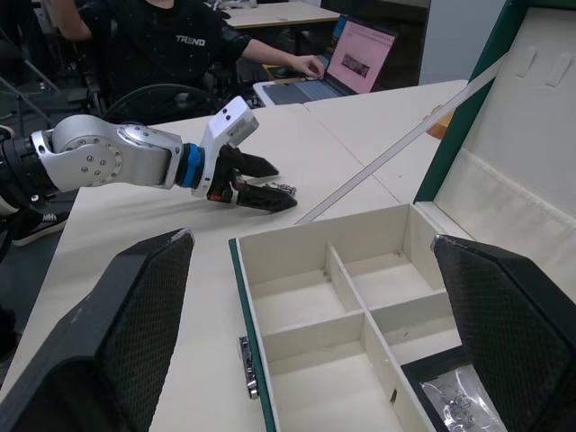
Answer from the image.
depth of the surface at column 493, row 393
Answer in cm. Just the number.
7.5
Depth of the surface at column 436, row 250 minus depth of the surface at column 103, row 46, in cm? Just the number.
-97.6
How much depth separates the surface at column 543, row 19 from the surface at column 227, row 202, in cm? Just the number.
16.7
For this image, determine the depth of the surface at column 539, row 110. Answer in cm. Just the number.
23.6
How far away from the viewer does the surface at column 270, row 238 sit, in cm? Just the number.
30.0
